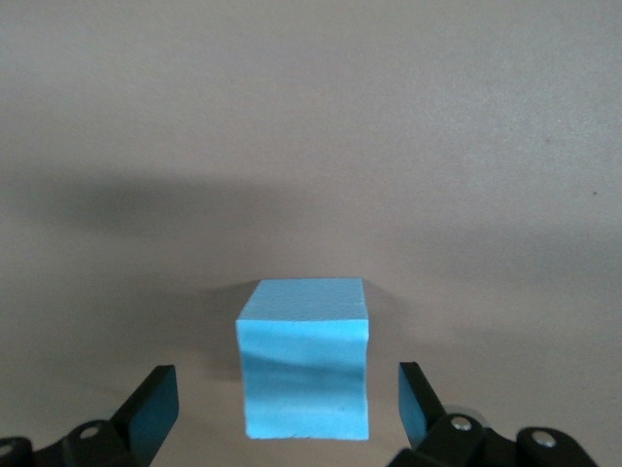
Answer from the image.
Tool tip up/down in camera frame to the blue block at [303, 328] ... Up.
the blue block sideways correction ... Right: 0.007 meters.
